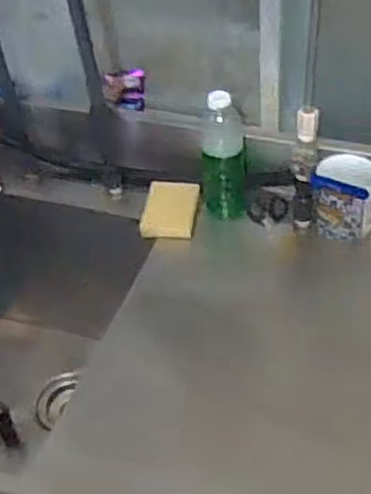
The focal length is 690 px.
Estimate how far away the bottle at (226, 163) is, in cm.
100.7
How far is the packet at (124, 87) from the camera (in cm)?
122.6
